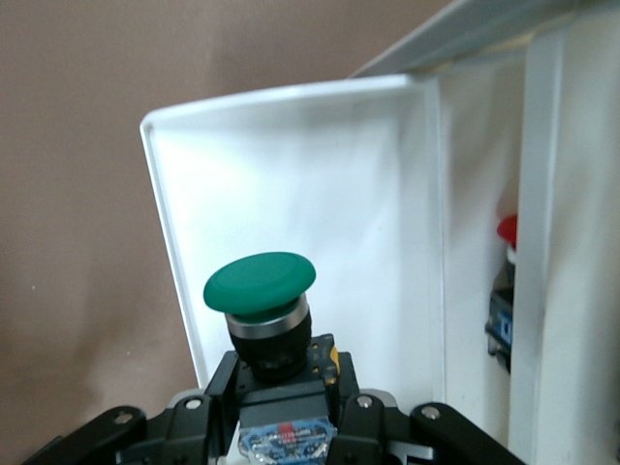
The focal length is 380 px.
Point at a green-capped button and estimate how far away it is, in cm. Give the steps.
Location: (259, 283)
Opposite edges: (205, 302), (311, 264)
Size in pixels = sqrt((311 - 205)^2 + (302 - 264)^2) = 113 px
Physical size ≈ 3.9 cm
Distance from the camera = focal length * physical size / size in pixels = 380 * 3.9 / 113 = 13.1 cm
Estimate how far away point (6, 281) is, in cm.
30.5
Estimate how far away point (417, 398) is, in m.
0.32
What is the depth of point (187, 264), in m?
0.24
